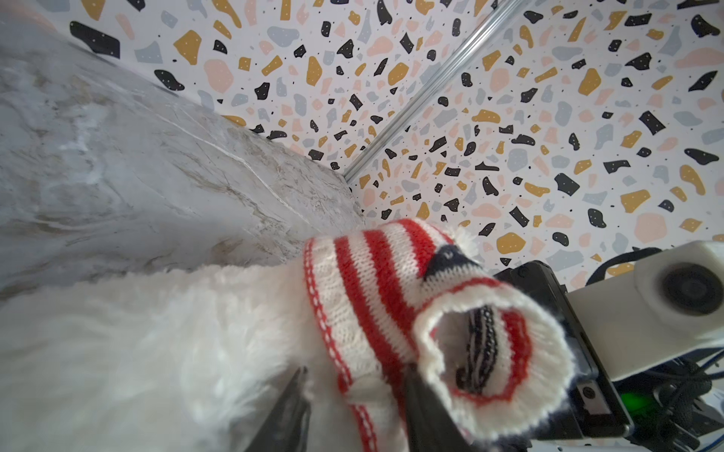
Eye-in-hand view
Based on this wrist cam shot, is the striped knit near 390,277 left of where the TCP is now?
no
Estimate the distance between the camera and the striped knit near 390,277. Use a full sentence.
The distance between the lens and the striped knit near 390,277 is 9.4 centimetres.
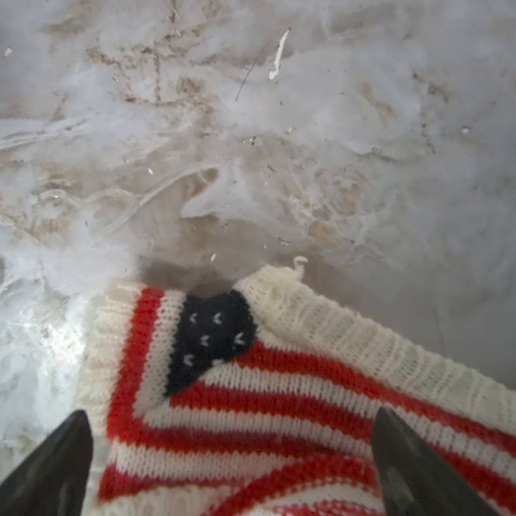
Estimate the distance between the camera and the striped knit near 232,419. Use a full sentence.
The distance between the lens and the striped knit near 232,419 is 11.7 centimetres.
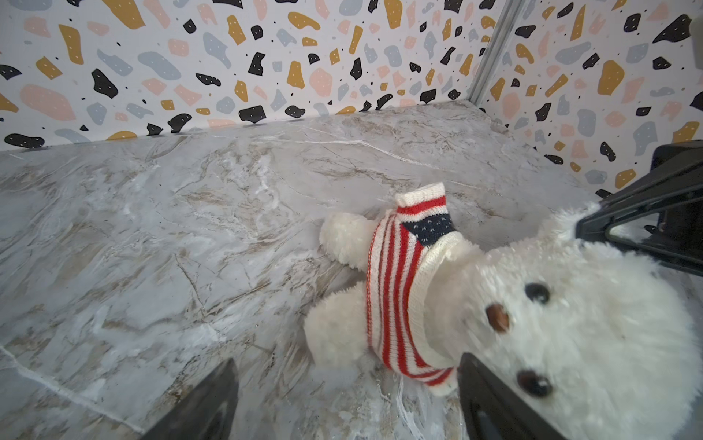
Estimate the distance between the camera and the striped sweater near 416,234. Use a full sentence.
The distance between the lens and the striped sweater near 416,234 is 22.3 centimetres.
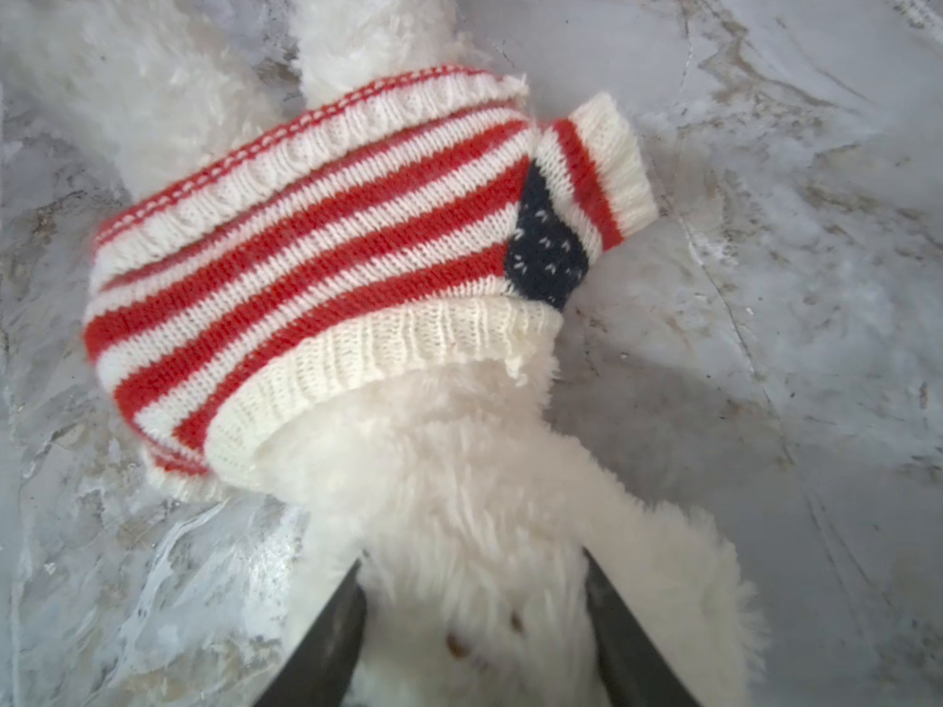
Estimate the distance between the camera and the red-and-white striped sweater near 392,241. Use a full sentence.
The distance between the lens and the red-and-white striped sweater near 392,241 is 12.3 centimetres.
